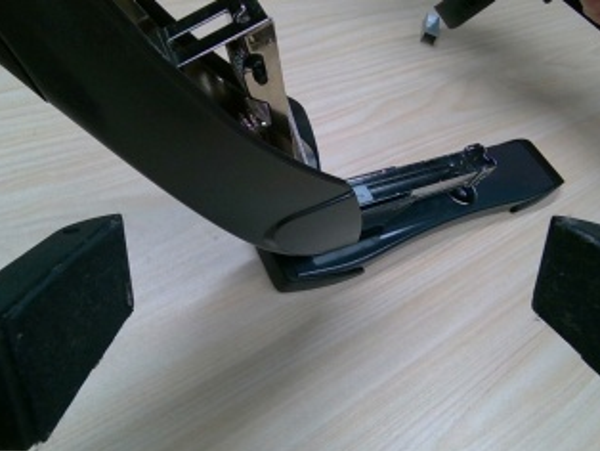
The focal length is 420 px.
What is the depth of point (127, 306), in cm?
9.3
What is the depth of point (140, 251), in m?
0.208
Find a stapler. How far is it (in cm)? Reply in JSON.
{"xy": [184, 106], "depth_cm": 8.4}
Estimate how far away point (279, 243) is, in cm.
15.9
